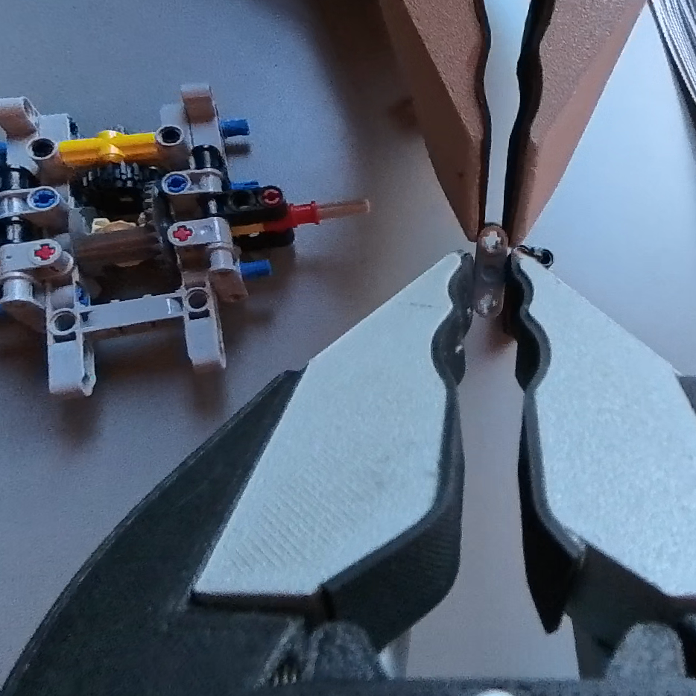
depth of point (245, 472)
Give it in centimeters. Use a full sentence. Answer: Point (245, 472) is at a depth of 8.5 centimeters.
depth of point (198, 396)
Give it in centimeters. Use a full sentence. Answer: Point (198, 396) is at a depth of 18.9 centimeters.
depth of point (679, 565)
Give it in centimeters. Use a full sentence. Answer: Point (679, 565) is at a depth of 6.1 centimeters.
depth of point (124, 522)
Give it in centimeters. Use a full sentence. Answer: Point (124, 522) is at a depth of 8.2 centimeters.
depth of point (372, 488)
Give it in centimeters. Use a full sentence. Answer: Point (372, 488) is at a depth of 7.9 centimeters.
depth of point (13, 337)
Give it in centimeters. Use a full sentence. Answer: Point (13, 337) is at a depth of 19.6 centimeters.
